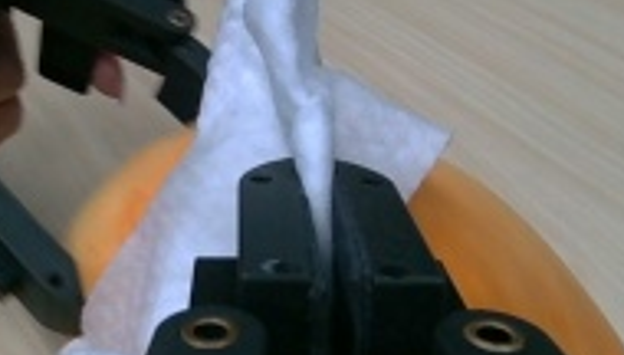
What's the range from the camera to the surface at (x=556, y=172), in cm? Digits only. 29.6
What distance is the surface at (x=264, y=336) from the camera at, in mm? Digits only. 67
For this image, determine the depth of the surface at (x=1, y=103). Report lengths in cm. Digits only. 21.3
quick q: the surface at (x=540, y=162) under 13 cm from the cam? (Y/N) N
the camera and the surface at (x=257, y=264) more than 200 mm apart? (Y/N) N
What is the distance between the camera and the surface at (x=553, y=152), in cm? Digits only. 30.4
